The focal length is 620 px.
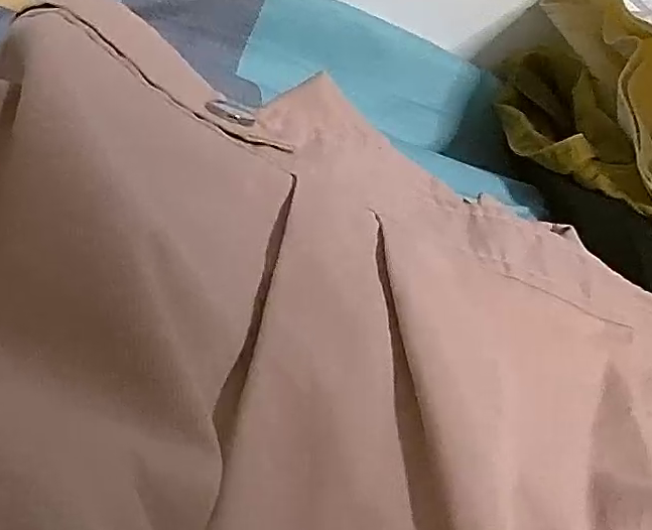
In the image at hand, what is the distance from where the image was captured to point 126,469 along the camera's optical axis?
0.291 feet

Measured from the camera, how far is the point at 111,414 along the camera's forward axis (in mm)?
94

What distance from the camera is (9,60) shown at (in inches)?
5.21

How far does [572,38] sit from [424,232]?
26.1cm

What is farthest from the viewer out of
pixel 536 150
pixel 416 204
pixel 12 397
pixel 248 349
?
pixel 536 150

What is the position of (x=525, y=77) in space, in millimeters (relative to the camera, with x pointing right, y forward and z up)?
(131, 384, 129)

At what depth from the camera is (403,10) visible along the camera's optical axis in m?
0.361

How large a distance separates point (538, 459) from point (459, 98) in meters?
0.284

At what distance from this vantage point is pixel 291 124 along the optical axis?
19.2cm

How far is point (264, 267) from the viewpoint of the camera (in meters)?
0.138

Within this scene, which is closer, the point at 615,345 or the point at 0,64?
the point at 0,64

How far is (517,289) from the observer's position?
0.198 m

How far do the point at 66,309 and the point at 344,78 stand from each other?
0.288 meters

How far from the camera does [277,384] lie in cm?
11.8

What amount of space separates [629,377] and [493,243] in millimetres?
68

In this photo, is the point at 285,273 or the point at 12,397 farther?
the point at 285,273

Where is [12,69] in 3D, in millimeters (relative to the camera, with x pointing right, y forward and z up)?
(-72, 131, 51)

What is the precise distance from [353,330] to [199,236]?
0.040 m

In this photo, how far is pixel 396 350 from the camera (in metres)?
0.144

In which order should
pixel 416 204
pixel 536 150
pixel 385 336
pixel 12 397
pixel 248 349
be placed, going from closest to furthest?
pixel 12 397 → pixel 248 349 → pixel 385 336 → pixel 416 204 → pixel 536 150

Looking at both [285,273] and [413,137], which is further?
[413,137]

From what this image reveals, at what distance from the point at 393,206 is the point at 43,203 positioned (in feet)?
0.357

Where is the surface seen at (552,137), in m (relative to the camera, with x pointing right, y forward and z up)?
(0.139, 0.363, 0.084)
